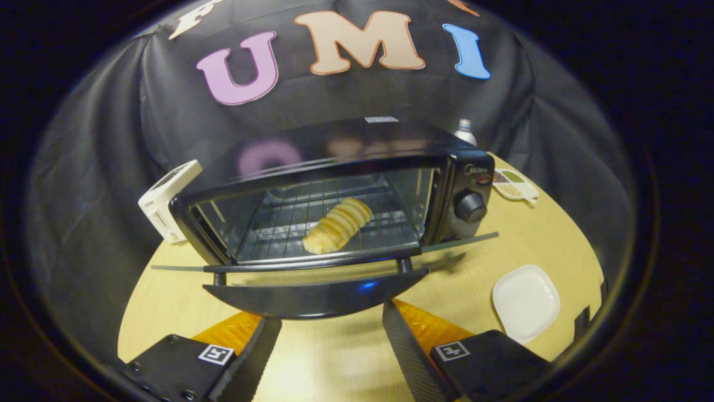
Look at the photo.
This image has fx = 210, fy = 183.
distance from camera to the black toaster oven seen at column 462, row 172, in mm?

147

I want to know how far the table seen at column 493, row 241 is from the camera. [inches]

11.4

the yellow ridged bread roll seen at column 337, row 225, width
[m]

0.041

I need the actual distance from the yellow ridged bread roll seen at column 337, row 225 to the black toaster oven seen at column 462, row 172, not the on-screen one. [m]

0.142

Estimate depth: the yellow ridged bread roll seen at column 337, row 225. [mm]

225

